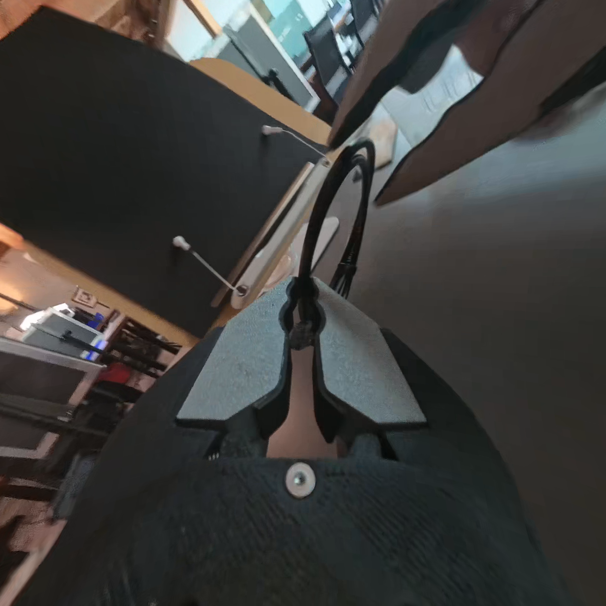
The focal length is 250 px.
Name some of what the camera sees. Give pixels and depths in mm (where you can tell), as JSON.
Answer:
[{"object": "grey desk", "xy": [491, 328], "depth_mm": 172}, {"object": "coiled black cable", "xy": [341, 210]}]

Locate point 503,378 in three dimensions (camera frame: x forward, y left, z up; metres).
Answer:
(0.153, -0.120, -0.045)

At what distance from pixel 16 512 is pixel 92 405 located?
1.489 metres

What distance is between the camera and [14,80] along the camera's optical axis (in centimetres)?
30.7

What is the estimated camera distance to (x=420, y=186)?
0.387 feet

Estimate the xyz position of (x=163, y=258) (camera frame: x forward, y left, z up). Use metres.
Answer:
(0.267, 0.146, 0.047)

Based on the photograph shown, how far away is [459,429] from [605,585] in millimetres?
113

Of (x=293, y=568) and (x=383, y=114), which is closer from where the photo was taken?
(x=293, y=568)

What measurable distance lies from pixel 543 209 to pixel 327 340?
0.220 metres

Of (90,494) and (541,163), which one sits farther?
(541,163)

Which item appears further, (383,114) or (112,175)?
(383,114)

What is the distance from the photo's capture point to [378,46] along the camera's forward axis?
0.108 metres

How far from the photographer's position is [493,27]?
0.397ft

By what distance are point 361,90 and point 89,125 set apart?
0.345m

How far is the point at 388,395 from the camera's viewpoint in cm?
7.1

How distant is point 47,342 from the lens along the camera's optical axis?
140.0cm

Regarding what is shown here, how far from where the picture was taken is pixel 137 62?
12.76 inches

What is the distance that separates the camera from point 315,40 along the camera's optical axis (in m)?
2.048
